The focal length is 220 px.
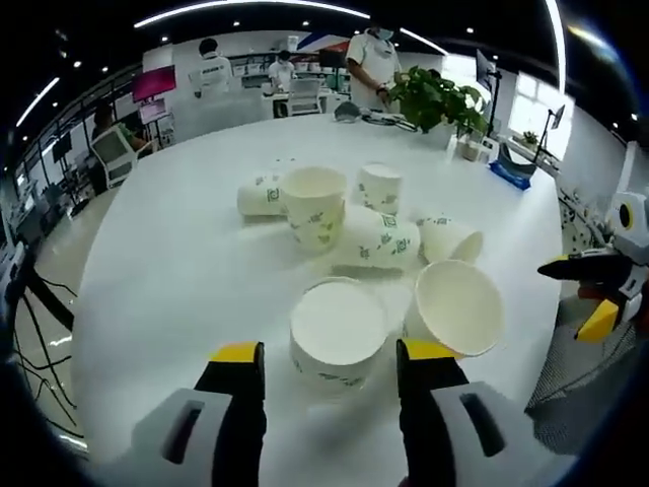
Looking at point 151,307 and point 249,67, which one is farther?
point 249,67

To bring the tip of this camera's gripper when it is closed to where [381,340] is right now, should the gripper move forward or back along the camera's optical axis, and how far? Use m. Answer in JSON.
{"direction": "back", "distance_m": 0.026}

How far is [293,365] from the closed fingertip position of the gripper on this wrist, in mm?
69

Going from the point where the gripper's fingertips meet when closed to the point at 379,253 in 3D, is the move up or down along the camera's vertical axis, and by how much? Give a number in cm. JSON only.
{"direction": "up", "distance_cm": 4.1}

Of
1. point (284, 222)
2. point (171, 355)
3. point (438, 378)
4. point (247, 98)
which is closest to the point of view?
point (438, 378)

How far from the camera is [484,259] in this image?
257 mm

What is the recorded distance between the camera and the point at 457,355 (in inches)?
3.66

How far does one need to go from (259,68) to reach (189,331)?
17.867 feet

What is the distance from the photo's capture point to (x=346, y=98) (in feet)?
9.143

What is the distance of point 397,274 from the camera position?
237 mm

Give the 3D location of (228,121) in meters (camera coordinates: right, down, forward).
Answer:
(-0.463, -0.563, 0.794)

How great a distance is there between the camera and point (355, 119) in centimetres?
84.8

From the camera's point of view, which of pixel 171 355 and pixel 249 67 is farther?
pixel 249 67

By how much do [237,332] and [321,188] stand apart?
0.536 feet

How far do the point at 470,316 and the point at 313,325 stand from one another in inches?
4.45

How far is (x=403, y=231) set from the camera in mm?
207

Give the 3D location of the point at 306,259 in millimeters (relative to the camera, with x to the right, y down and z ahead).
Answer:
(-26, 18, 250)

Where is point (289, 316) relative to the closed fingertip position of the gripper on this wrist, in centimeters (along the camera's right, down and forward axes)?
(-3.5, 1.9, 7.1)

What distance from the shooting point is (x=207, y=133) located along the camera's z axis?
0.763 m

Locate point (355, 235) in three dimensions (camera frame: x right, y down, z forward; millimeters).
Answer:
(24, -7, 197)

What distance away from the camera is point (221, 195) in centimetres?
35.6

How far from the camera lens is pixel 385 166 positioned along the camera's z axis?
0.850 ft

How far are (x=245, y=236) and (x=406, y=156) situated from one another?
48.6 centimetres

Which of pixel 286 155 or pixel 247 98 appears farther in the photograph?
pixel 247 98

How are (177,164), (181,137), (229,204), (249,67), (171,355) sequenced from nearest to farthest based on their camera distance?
1. (171,355)
2. (229,204)
3. (177,164)
4. (181,137)
5. (249,67)

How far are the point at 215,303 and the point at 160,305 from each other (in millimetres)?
77

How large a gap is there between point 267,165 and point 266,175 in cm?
20.4
